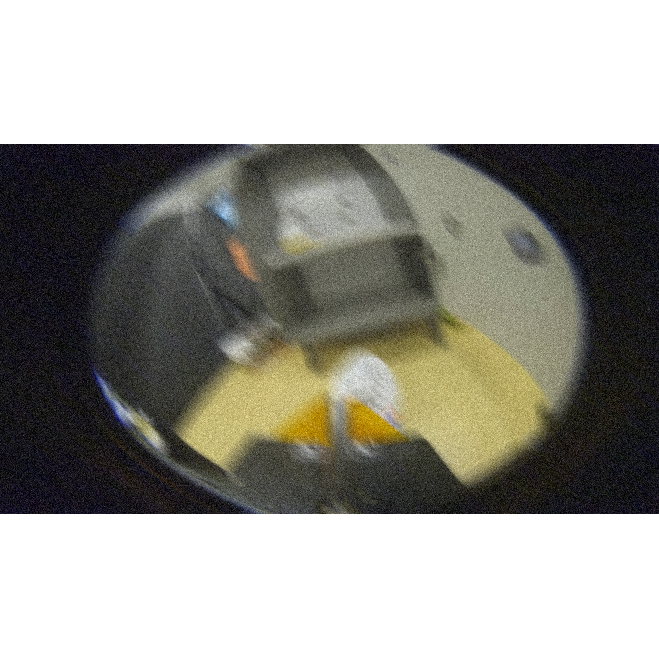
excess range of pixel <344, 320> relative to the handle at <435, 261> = 5.4 inches
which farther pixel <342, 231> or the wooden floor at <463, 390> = pixel <342, 231>
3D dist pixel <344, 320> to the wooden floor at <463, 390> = 12.9 inches
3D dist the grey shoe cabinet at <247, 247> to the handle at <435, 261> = 15.7 inches
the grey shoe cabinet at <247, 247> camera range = 11.0 inches
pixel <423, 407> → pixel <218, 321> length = 42.4 inches
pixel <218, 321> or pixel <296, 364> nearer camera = pixel <296, 364>
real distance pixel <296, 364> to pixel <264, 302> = 18.9 inches
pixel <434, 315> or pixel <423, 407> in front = pixel <423, 407>
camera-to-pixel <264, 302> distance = 31.6 inches
